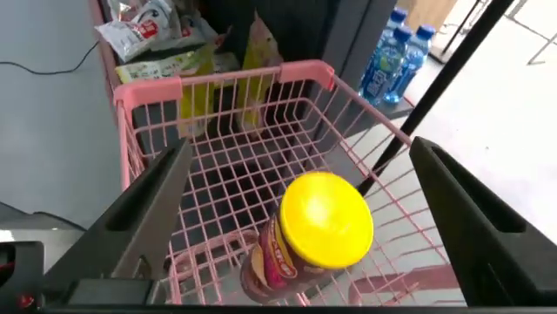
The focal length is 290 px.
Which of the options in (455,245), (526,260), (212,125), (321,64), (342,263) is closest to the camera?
(526,260)

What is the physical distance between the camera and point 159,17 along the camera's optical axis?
0.68 m

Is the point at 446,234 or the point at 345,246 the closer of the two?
the point at 446,234

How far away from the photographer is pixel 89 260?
6.8 cm

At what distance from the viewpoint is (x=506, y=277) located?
6.8 centimetres

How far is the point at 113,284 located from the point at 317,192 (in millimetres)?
161

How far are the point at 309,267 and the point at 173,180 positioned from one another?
127 mm

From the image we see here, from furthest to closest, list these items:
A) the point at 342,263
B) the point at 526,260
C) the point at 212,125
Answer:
1. the point at 212,125
2. the point at 342,263
3. the point at 526,260

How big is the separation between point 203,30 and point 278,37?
33.1cm

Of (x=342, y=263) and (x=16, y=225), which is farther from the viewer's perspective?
(x=16, y=225)

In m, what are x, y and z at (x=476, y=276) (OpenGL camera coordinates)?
(0.056, -0.034, -0.079)

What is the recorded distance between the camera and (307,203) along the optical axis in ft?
0.67

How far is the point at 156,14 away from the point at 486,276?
798 millimetres

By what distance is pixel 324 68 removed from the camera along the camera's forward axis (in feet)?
1.40

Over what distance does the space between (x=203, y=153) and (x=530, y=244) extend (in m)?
0.53

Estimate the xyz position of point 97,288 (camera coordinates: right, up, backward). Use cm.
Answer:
(-3.9, -2.8, -6.1)

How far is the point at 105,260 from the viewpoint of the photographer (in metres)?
0.07

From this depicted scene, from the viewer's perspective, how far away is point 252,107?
1.700 ft

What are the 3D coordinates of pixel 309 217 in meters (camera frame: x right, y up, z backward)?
(0.022, -0.042, -0.197)

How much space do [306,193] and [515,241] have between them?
0.14 metres

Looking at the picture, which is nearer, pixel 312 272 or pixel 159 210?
pixel 159 210

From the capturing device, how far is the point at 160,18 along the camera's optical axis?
68.1 centimetres

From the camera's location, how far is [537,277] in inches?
2.45
